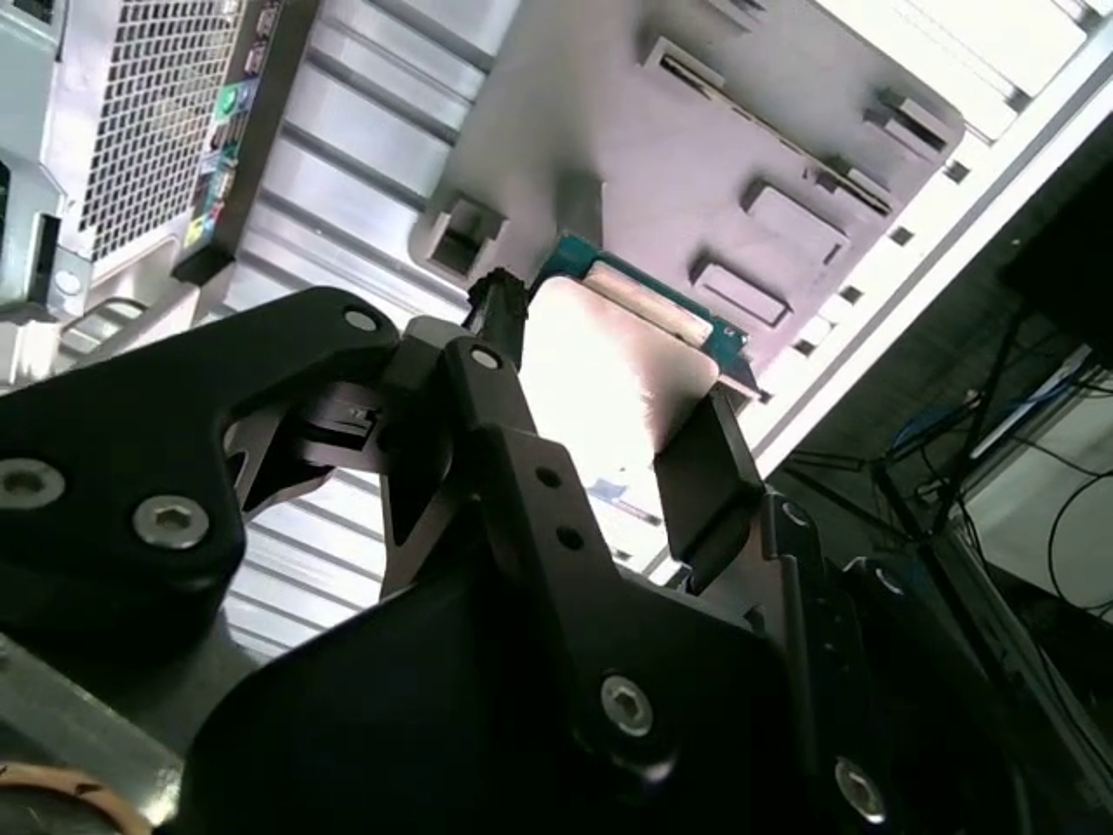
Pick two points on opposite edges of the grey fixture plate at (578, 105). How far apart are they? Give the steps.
True size: about 21.6 cm
Opposite edges: (490, 75), (865, 251)
Size in pixels = sqrt((865 - 490)^2 + (251 - 75)^2) = 414 px
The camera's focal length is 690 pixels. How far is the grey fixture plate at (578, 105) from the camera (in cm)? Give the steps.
Depth = focal length * true size / size in pixels = 690 * 21.6 / 414 = 36.0 cm
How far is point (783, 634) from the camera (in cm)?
8.8
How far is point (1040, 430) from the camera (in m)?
1.25
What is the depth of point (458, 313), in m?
0.41
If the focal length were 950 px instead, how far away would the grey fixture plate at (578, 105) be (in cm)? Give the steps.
Depth = focal length * true size / size in pixels = 950 * 21.6 / 414 = 49.6 cm
